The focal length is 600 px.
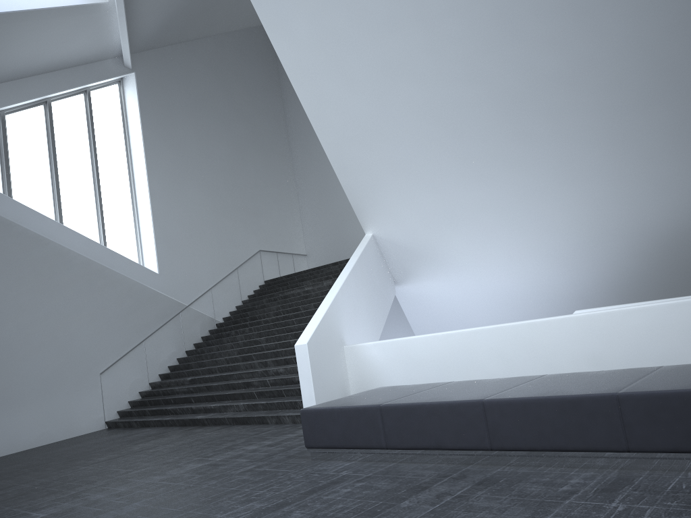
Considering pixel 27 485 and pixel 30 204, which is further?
pixel 30 204

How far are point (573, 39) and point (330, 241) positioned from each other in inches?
614

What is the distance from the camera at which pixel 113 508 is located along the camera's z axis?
19.0 feet

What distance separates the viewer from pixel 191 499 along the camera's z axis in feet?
18.6

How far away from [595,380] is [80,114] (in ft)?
48.5

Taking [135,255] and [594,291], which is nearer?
[594,291]

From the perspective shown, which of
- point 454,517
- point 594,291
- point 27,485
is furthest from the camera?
point 594,291

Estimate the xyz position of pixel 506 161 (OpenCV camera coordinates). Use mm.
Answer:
(2962, -1795, 11015)

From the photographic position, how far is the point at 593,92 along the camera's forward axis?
29.6 ft

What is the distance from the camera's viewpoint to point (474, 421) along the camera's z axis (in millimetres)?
5269

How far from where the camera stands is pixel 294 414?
9.68 meters

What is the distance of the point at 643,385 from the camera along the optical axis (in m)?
4.66

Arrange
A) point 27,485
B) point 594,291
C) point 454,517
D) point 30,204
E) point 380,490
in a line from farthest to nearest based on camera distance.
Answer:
point 30,204 > point 594,291 > point 27,485 > point 380,490 > point 454,517

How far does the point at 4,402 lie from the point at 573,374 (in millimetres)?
10879

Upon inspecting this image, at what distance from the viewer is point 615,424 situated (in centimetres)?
449

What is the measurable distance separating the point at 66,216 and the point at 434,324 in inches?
413

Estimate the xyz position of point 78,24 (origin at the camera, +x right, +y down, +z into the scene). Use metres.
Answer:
(-6.14, -5.40, 13.77)

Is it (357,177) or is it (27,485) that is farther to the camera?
(357,177)

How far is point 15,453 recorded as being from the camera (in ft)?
38.4

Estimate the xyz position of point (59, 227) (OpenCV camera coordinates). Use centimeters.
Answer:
(-659, -72, 1378)

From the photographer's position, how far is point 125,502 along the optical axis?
5.97m

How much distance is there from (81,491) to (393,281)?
426 inches

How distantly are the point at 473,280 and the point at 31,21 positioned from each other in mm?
11351
